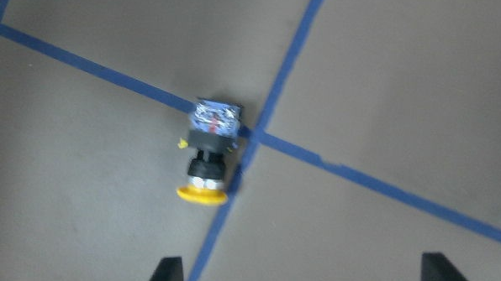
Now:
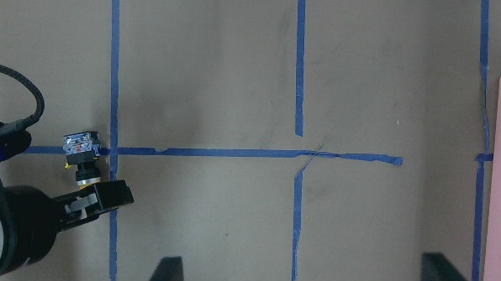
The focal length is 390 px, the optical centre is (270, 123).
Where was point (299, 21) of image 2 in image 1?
out of view
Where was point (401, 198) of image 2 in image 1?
out of view
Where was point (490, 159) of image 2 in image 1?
out of view
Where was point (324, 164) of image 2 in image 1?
out of view
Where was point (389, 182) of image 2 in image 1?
out of view
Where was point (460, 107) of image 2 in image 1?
out of view
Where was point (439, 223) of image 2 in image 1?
out of view
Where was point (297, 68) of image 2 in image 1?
out of view
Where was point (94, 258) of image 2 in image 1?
out of view
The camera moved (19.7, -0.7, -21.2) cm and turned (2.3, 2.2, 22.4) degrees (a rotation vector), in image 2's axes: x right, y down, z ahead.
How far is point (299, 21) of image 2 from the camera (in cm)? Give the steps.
Match in image 1: out of view, so can't triangulate
Estimated depth ~ 50.3 cm
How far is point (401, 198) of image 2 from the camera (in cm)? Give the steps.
Match in image 1: out of view, so can't triangulate
Estimated depth ~ 50.9 cm
